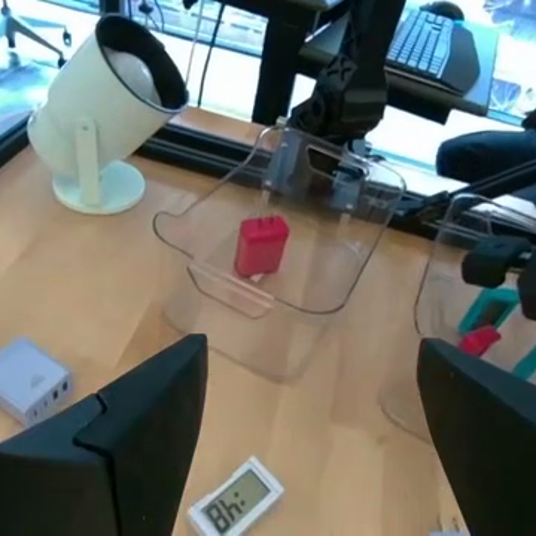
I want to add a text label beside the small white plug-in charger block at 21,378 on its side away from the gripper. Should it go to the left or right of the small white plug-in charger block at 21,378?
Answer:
left
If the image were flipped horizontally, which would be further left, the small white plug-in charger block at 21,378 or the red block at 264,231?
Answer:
the red block
